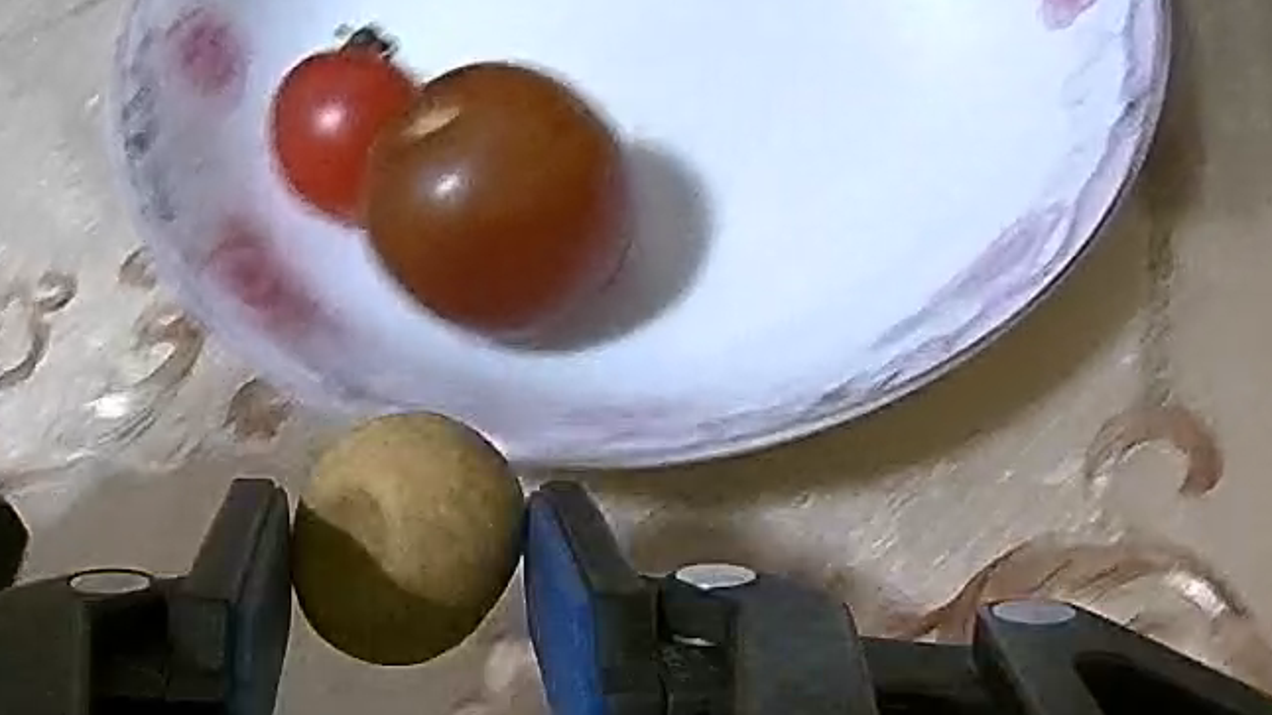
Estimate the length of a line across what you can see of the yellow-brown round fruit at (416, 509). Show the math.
Real size ≈ 2.5 cm
Endpoints: (366, 659), (446, 420)
Apparent size = √((446 − 366)² + (659 − 420)²) = 252 px
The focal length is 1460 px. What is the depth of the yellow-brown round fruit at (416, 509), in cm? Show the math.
Distance = focal length × real size ÷ apparent size = 1460 × 2.5 ÷ 252 = 14.5 cm
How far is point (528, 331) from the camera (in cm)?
22.3
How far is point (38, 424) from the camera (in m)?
0.253
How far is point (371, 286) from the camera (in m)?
0.243
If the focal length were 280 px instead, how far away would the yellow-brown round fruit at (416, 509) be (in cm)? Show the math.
Distance = focal length × real size ÷ apparent size = 280 × 2.5 ÷ 252 = 2.8 cm
